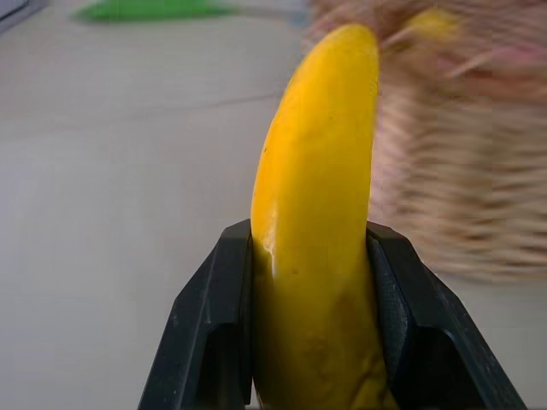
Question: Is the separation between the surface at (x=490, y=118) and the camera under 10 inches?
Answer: yes

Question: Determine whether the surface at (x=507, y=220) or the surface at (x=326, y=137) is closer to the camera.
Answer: the surface at (x=326, y=137)

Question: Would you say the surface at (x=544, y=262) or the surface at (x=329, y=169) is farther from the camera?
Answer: the surface at (x=544, y=262)

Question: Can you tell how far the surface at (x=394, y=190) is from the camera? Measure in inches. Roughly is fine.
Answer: 6 inches

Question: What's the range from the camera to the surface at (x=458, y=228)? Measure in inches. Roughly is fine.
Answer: 6 inches

